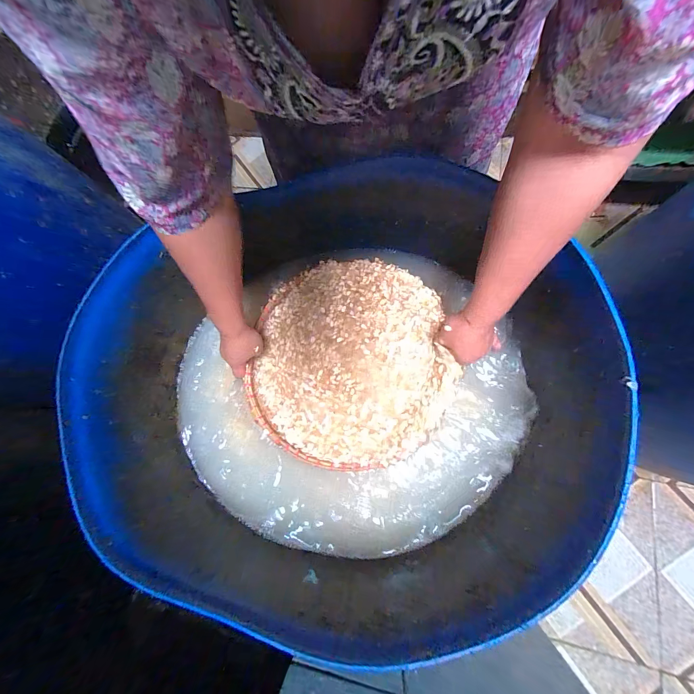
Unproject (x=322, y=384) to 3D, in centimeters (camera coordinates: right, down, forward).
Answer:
(-4.2, 6.5, 50.0)

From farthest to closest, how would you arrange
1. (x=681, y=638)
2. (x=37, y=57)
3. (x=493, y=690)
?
(x=681, y=638) > (x=493, y=690) > (x=37, y=57)

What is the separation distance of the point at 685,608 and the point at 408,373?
89.9 centimetres

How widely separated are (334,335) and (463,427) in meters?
0.267

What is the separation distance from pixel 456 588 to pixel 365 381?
0.283 m

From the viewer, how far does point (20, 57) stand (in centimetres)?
114.4

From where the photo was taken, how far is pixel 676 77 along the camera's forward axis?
16.1cm

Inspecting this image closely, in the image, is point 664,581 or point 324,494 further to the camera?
point 664,581

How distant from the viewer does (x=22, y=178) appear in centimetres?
41.4

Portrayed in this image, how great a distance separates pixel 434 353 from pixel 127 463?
485mm

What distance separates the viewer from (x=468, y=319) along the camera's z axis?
1.234ft

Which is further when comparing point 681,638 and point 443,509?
point 681,638

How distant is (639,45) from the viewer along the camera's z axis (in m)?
0.147

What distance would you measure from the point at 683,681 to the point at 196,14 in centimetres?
134.9

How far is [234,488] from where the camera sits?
500 millimetres

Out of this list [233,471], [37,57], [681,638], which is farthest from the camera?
[681,638]

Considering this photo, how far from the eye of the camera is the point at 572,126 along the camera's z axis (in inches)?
8.14

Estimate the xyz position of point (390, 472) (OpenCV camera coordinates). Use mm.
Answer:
(72, 207, 482)

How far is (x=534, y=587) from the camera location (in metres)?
0.275

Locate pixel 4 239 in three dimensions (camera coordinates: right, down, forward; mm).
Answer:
(-452, -142, 386)

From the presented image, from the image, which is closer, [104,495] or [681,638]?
[104,495]

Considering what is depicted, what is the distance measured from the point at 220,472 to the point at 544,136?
0.601 m

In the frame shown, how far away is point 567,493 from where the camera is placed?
0.329 meters
